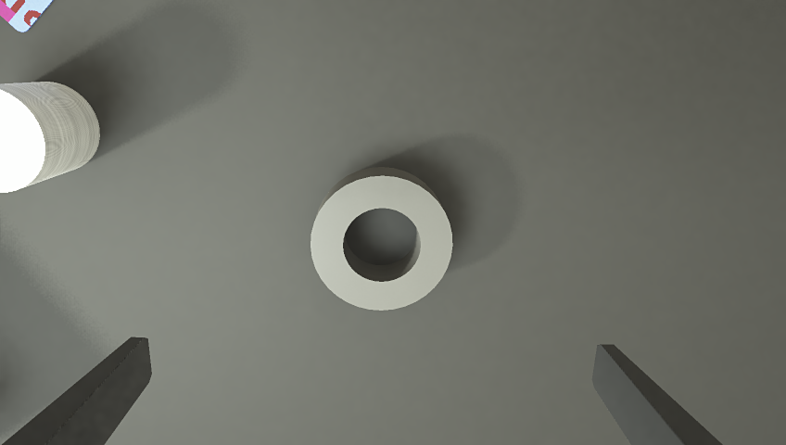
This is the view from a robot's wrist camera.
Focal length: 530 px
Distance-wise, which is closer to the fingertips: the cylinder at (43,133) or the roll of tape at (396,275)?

the roll of tape

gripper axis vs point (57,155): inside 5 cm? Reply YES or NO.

NO

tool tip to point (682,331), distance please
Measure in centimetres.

approx. 20.0 cm

